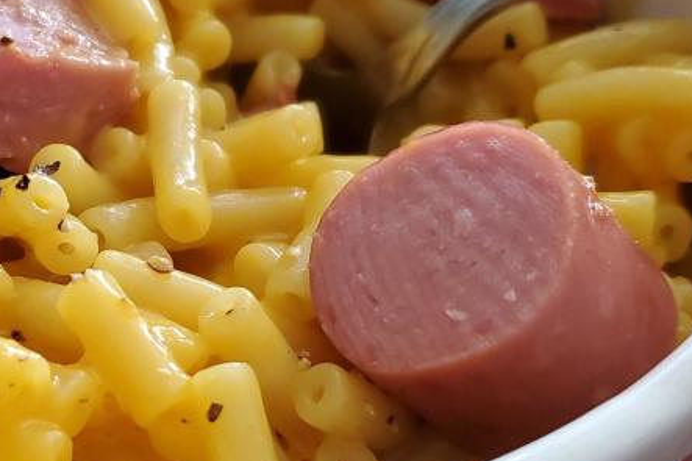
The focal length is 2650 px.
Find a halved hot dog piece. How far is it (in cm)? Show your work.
Position in the image: (486, 286)
Edge pixels: (327, 210), (655, 361)
Span in the image = √((655 − 327)² + (361 − 210)²) = 361 px
Real span ≈ 3.2 cm
Depth = focal length × real span ÷ span in the image = 2650 × 3.2 ÷ 361 = 23.5 cm
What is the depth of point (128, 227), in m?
0.258
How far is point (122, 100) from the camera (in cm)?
26.7
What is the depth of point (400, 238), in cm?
23.8
